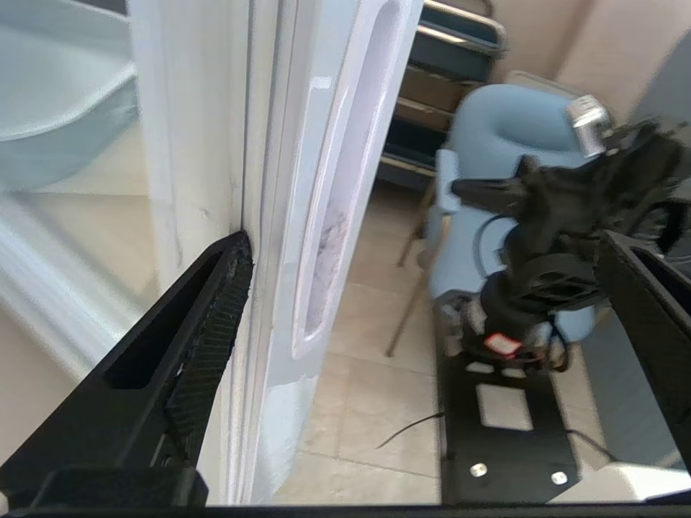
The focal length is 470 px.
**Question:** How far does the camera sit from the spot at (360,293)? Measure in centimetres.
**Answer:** 182.8

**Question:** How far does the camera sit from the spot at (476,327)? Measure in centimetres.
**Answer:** 57.6

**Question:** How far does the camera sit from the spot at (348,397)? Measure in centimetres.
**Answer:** 149.0

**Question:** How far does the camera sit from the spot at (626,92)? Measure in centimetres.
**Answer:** 181.2

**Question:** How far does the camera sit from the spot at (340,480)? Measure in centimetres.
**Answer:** 129.8

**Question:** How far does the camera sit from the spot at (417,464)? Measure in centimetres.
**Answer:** 138.9

